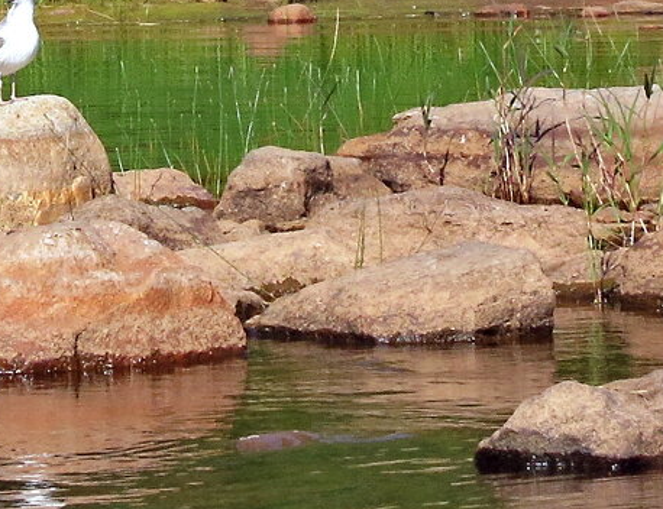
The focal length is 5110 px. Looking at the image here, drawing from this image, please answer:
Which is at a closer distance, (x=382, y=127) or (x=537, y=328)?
(x=537, y=328)

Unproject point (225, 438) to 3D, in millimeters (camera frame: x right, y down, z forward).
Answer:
(-308, 533, 14784)

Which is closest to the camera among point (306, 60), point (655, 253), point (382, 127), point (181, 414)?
point (181, 414)

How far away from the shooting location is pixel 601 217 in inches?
830

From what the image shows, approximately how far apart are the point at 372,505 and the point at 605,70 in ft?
60.3

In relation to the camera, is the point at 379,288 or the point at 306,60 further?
the point at 306,60

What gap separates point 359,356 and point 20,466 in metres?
3.18

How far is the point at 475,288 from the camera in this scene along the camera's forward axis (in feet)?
57.3

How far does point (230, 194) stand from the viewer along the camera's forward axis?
21.6 meters

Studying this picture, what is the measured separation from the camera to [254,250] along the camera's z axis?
1944cm

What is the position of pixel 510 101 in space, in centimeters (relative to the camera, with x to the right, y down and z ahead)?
(78, -67, 2232)

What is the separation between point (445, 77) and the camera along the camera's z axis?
31.5 meters

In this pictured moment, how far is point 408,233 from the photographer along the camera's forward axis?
1969 centimetres

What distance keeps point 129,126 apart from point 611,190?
24.5 feet

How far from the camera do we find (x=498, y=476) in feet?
44.4

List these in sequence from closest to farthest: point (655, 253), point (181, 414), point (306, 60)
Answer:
1. point (181, 414)
2. point (655, 253)
3. point (306, 60)

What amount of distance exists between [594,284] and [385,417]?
165 inches

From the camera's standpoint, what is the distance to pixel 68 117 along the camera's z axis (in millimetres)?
21002

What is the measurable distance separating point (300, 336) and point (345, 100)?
11.7 m

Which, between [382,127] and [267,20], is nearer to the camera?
[382,127]

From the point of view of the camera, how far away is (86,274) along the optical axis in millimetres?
16804

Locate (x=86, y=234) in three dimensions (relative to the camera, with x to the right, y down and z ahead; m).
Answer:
(-0.81, -0.06, 16.87)

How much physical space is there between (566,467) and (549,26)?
23685 mm
